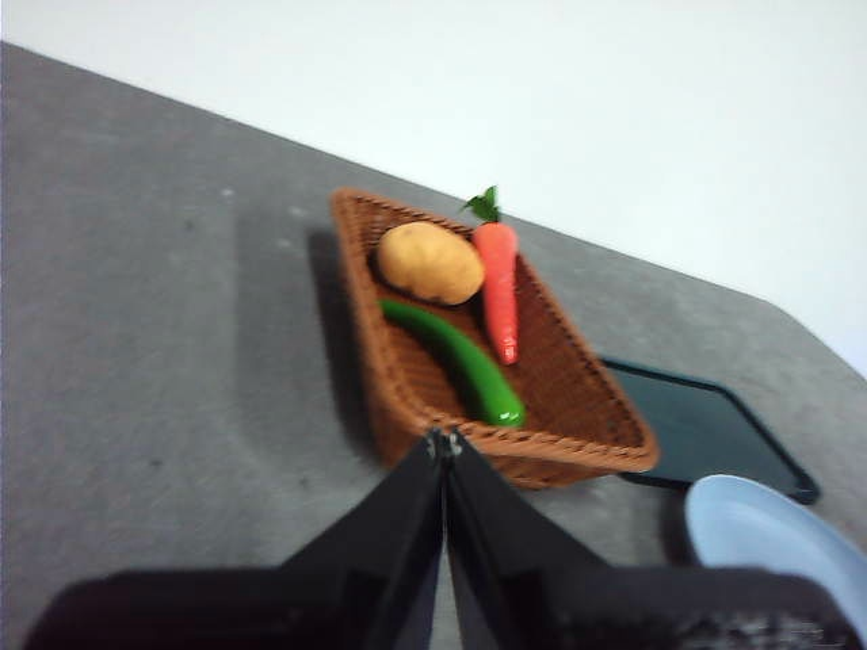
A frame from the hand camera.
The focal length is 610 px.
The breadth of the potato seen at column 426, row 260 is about 2.4 inches.
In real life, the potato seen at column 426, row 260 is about 3.5 inches long.
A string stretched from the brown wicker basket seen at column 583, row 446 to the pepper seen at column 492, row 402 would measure 2.6 inches.
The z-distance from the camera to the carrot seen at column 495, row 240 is 21.3 inches.
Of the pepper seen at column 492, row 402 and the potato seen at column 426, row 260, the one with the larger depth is the potato.
